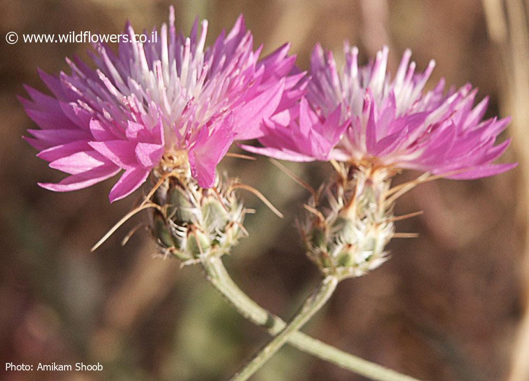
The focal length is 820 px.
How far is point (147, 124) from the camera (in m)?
0.11
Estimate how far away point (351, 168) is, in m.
0.13
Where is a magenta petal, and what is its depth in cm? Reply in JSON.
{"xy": [82, 179], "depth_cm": 11.4}
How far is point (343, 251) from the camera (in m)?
0.13
